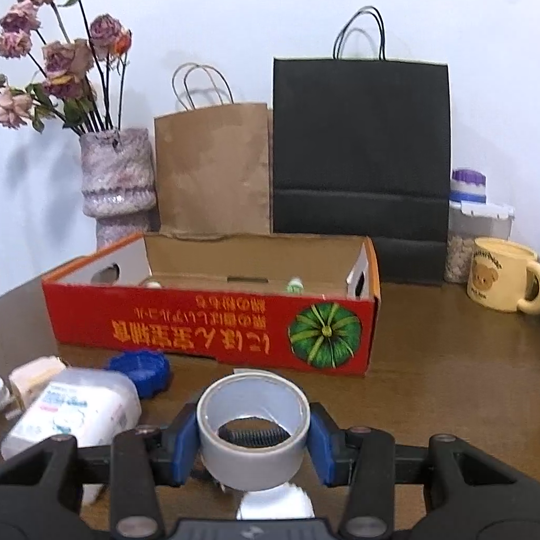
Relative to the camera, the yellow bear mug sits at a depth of 41.5 cm.
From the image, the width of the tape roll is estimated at 3.5 cm.
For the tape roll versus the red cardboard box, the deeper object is the red cardboard box.
